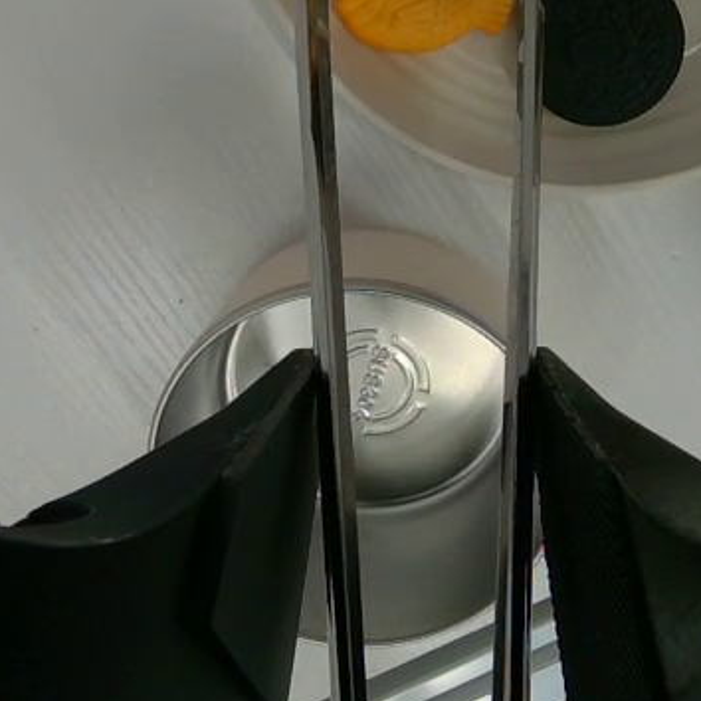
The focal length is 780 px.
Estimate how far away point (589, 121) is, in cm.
22.8
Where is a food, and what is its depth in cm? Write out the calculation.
Location: (612, 40)
Edges: (545, 44), (684, 44)
Span in the image = 684 − 545 = 139 px
Physical span ≈ 3.9 cm
Depth = focal length × physical span / span in the image = 780 × 3.9 / 139 = 21.9 cm
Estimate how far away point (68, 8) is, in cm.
23.6
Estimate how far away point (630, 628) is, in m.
0.072
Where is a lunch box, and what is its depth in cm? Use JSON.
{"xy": [387, 466], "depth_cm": 27.8}
